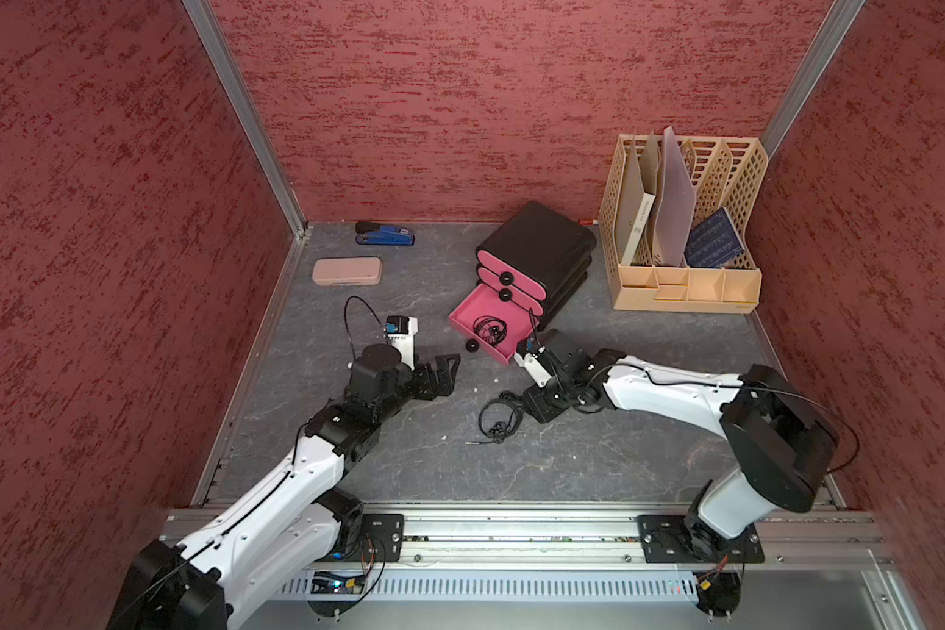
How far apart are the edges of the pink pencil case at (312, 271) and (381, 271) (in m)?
0.173
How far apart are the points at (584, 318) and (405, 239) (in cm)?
50.8
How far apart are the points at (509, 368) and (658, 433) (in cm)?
32.3
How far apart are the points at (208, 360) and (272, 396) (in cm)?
14.2
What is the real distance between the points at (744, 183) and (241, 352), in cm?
126.0
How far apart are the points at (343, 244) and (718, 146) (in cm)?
97.9
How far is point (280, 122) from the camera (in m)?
1.031
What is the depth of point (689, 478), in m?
0.826
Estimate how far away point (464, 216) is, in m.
1.258
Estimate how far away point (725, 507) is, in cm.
59.4
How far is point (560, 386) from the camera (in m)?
0.741
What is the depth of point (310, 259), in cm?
115.9
